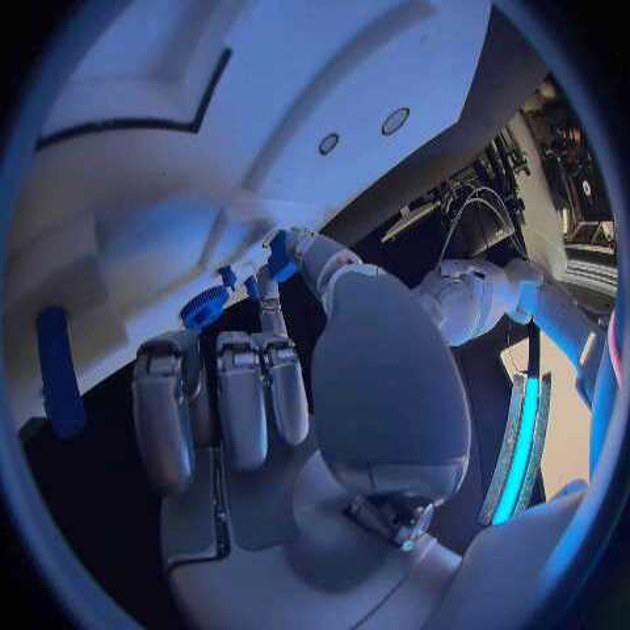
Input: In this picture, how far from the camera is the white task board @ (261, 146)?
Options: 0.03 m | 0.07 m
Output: 0.07 m
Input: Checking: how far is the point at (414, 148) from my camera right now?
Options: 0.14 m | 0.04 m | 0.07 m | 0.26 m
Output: 0.14 m
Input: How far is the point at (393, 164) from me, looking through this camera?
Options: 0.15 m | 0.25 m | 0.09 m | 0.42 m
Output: 0.15 m
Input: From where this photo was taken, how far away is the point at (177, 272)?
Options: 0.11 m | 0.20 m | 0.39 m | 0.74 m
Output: 0.11 m
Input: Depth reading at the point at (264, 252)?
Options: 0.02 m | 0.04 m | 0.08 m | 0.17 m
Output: 0.17 m
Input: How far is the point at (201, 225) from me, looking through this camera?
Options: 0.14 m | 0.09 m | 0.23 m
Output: 0.09 m
